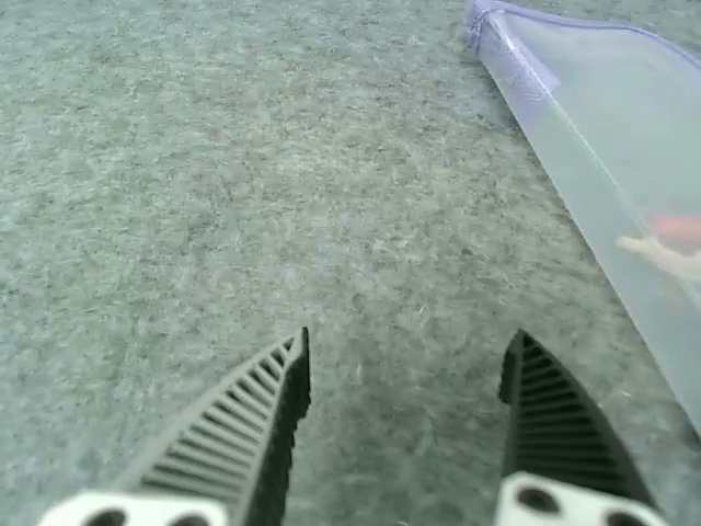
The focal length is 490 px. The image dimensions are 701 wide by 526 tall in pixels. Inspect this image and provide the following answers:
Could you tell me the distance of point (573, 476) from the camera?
0.265 feet

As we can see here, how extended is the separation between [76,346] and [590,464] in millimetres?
179

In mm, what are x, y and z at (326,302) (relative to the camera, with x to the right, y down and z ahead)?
(-9, 16, 201)

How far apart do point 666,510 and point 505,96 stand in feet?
0.644

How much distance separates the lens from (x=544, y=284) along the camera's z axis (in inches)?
8.18

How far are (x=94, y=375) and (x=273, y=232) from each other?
0.289 feet

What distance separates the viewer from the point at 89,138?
24.1cm

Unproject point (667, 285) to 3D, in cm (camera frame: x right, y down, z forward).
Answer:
(13.4, 0.9, 20.9)

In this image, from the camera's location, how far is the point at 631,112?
0.816 ft

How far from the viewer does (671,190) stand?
231mm

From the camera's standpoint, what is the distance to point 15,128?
0.243 meters

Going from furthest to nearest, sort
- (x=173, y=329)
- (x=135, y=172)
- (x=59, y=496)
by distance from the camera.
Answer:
1. (x=135, y=172)
2. (x=173, y=329)
3. (x=59, y=496)

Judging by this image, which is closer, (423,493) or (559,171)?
(423,493)

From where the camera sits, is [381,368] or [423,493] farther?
[381,368]

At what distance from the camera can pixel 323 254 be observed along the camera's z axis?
212 mm

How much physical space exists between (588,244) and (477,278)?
2.14 inches

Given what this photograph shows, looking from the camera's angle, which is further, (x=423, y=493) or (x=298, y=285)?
(x=298, y=285)

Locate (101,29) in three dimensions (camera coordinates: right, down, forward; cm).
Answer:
(-14.1, -13.3, 28.2)

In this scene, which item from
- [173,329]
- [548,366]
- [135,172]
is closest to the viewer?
[548,366]

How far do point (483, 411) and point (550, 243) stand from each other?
83mm

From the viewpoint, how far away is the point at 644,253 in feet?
0.708

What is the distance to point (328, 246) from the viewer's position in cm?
21.4

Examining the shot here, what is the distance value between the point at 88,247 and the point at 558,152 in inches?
8.52
